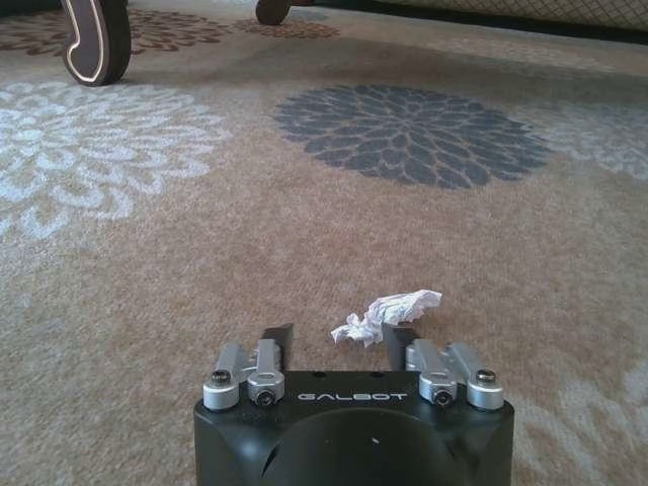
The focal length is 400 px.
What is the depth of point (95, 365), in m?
0.224
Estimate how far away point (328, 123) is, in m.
0.542
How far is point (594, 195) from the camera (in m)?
0.425
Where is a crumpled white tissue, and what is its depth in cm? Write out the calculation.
Pixel: (387, 313)
Edges: (345, 339), (430, 290)
Size in pixels = sqrt((430 - 345)^2 + (339 - 290)^2) = 98 px
True size: about 6.4 cm
Distance = focal length * true size / size in pixels = 400 * 6.4 / 98 = 26.1 cm
